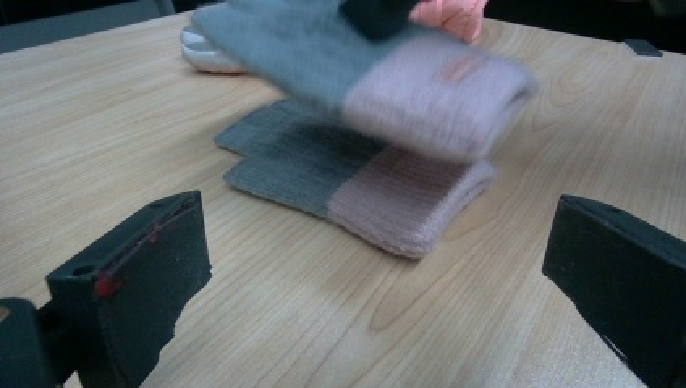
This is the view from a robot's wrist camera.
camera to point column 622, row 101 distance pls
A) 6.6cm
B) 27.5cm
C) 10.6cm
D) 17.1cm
B
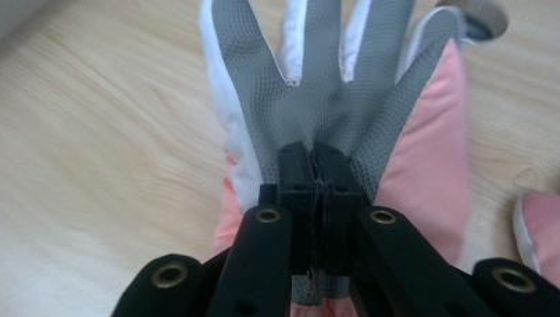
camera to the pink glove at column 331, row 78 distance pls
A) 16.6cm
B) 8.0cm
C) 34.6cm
A
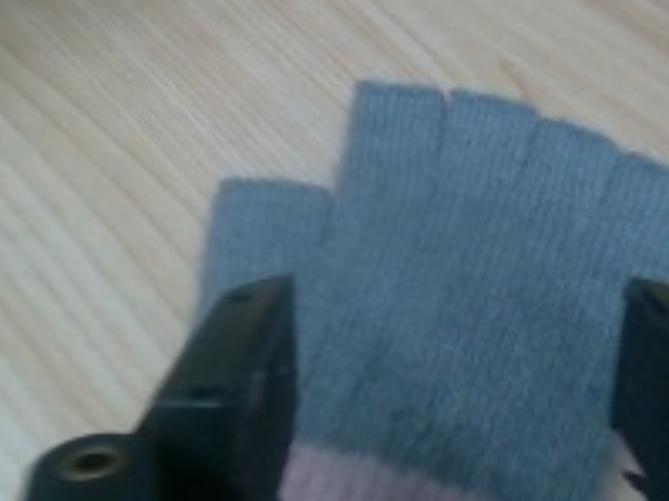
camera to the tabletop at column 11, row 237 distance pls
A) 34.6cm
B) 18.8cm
B
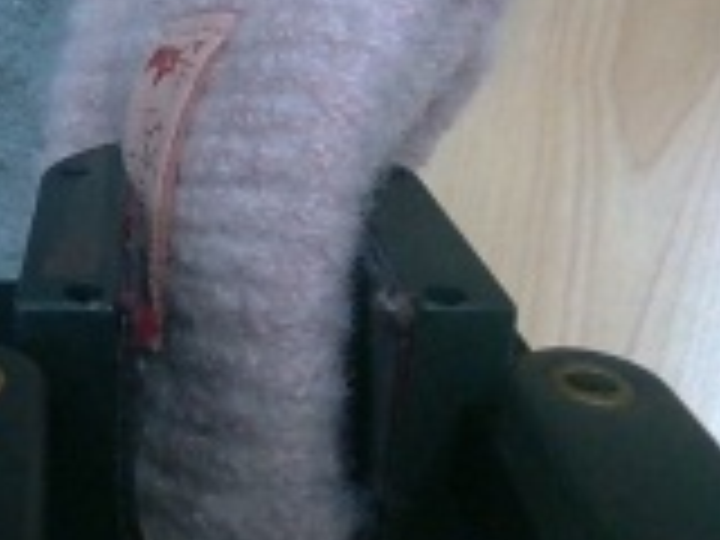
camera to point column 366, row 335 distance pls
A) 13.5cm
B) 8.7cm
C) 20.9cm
B
